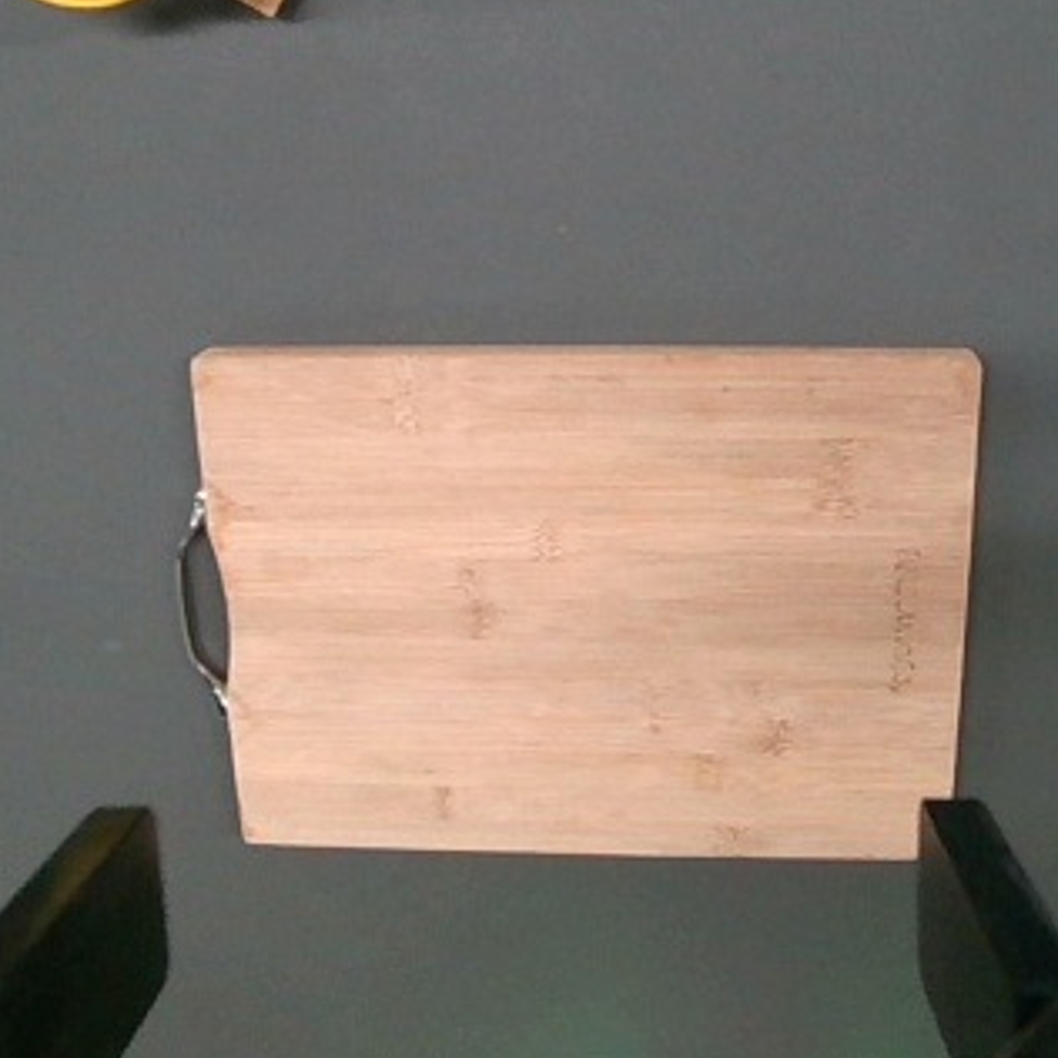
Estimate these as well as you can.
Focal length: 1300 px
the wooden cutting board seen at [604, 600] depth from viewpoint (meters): 0.571
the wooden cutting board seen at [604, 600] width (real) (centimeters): 32.6
